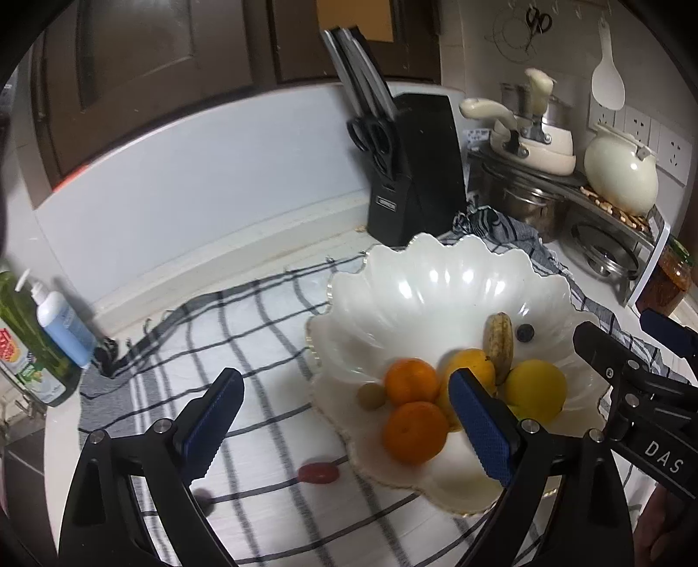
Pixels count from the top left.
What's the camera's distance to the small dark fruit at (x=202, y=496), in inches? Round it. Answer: Close to 7in.
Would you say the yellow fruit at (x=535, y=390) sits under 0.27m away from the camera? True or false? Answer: True.
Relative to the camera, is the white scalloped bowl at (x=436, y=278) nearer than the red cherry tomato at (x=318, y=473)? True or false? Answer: False.
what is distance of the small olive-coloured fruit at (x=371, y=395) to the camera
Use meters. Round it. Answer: Around 0.21m.
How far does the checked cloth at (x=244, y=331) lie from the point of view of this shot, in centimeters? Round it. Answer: Somewhere near 31cm.
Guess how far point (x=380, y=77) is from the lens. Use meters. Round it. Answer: I'd say 0.22m.
